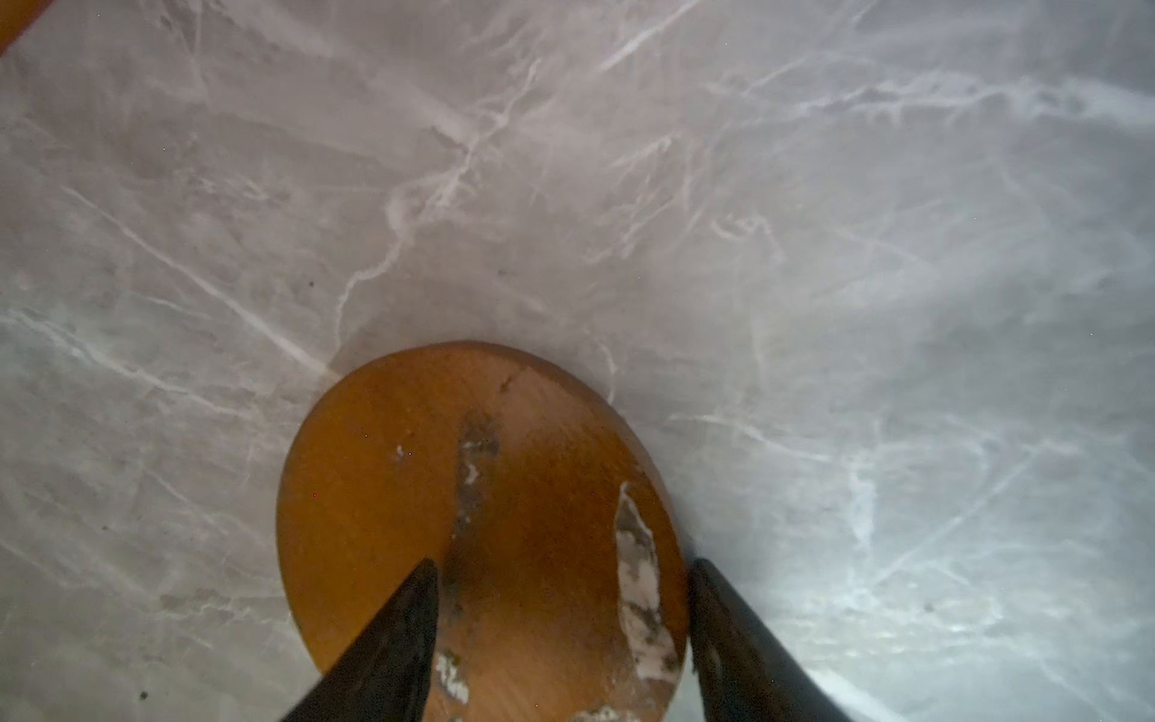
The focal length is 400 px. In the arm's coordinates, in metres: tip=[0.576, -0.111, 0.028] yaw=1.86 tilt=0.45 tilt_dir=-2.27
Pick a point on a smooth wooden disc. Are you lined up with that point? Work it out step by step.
Smooth wooden disc: at (475, 449)
Where the gripper would land: (560, 588)
Gap right in the picture: about -0.019 m
Gap up in the picture: about 0.031 m
Picture right, in the arm's axes = (cos(yaw), sin(yaw)) = (cos(1.86), sin(1.86)) = (-0.285, 0.958)
Picture up, in the arm's axes = (-sin(yaw), cos(yaw)) = (-0.958, -0.285)
Move = gap right * picture right + gap up * picture up = -0.019 * (-0.285, 0.958) + 0.031 * (-0.958, -0.285) = (-0.024, -0.027) m
New position = tip + move = (0.576, -0.111) + (-0.024, -0.027) = (0.552, -0.138) m
Distance to move = sqrt((-0.024)^2 + (-0.027)^2) = 0.036 m
Lined up (within 0.02 m)? 0.036 >= 0.02, so no
